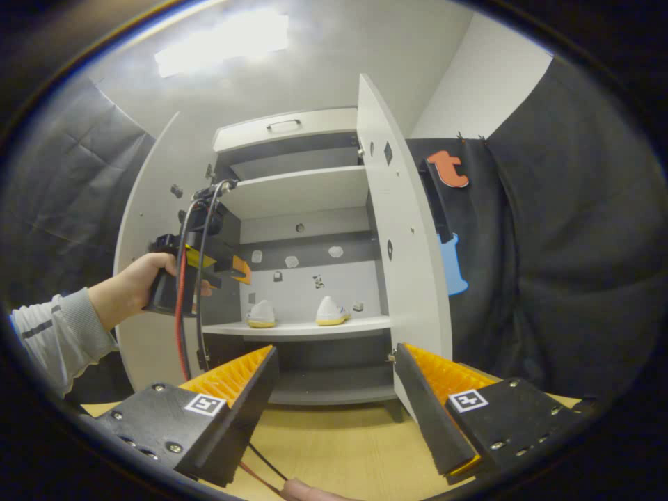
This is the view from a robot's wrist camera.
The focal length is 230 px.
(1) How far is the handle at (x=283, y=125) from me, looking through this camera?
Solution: Looks like 64.4 cm.
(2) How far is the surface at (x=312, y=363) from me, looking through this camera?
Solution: Looks like 66.8 cm.
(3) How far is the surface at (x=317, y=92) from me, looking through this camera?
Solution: Looks like 144.1 cm.
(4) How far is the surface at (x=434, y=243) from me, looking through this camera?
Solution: Looks like 23.7 cm.
